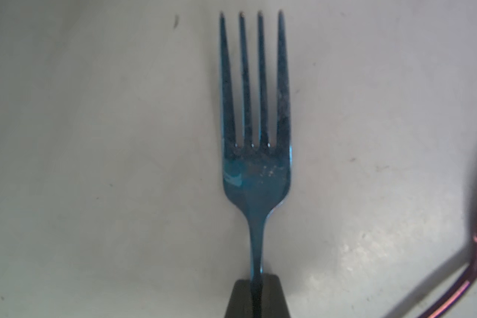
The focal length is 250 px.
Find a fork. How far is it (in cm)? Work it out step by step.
Pixel: (255, 166)
Edge pixels: (224, 190), (288, 188)
Apparent size = √((288 − 224)² + (190 − 188)²) = 64 px
Physical size ≈ 2.2 cm
Depth = focal length × physical size ÷ apparent size = 250 × 2.2 ÷ 64 = 8.6 cm
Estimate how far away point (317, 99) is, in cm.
7.7
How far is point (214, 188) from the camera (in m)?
0.087
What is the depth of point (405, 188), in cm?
8.0
